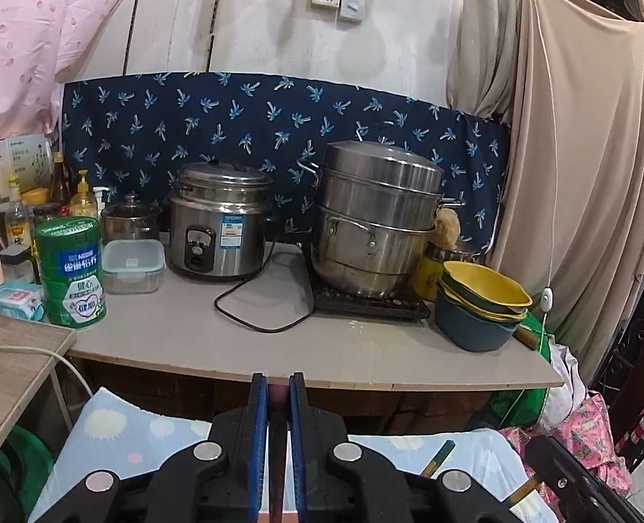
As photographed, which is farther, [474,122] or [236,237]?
[474,122]

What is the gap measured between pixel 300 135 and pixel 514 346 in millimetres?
822

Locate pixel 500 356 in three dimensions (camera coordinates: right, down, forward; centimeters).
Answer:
(43.5, 21.5, 74.8)

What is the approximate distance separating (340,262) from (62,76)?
1022 mm

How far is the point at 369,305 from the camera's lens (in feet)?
2.52

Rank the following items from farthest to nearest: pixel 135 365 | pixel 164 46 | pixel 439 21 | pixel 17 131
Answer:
pixel 439 21 → pixel 164 46 → pixel 17 131 → pixel 135 365

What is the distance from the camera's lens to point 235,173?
0.76 meters

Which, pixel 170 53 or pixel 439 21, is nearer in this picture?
pixel 170 53

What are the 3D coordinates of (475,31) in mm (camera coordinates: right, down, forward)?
(546, -788, 936)

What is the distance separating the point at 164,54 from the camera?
915mm

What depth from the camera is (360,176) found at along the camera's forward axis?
69.5cm

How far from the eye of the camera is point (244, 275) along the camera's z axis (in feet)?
2.73

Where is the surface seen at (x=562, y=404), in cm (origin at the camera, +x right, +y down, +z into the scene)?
(70.2, 37.7, 77.1)

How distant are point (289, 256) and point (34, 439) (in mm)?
848

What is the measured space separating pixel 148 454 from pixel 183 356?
203 millimetres

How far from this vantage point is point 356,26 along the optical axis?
3.216 feet

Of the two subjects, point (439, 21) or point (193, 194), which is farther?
point (439, 21)

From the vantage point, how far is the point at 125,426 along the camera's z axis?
0.38 metres

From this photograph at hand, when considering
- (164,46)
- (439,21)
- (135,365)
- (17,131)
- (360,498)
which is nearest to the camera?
(360,498)

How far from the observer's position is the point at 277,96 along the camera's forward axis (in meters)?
0.93

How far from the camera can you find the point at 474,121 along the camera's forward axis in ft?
3.32

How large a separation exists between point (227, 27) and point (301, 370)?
1.03 metres

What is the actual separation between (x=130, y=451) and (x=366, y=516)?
428mm
